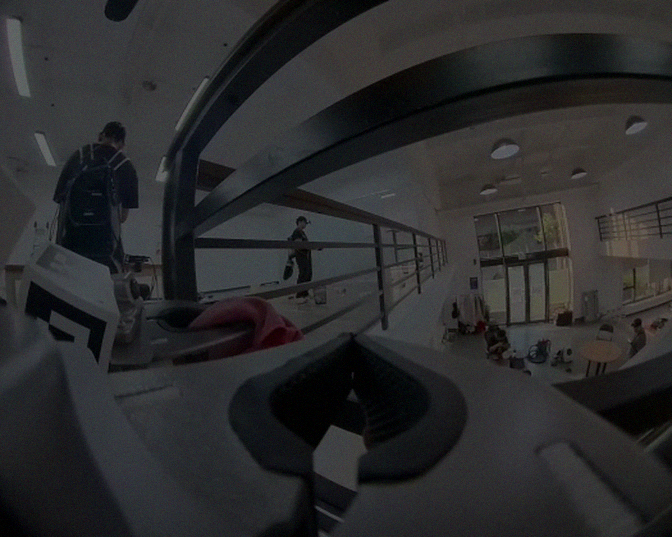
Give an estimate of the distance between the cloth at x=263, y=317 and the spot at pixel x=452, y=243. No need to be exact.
About 7.2 m
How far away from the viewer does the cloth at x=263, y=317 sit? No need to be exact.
About 0.2 m
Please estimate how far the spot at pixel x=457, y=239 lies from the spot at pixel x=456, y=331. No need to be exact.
About 3.3 m
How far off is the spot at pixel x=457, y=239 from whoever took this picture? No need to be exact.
About 5.9 m
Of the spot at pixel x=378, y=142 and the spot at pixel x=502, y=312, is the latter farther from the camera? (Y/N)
Y
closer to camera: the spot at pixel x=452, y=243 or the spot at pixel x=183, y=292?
The spot at pixel x=183, y=292
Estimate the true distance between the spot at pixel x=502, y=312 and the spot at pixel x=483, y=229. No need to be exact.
About 3.0 m
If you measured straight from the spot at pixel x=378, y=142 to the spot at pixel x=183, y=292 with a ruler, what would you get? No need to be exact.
About 0.4 m
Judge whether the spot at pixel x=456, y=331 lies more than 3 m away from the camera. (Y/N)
Y
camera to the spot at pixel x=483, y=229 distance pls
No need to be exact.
About 5.5 m
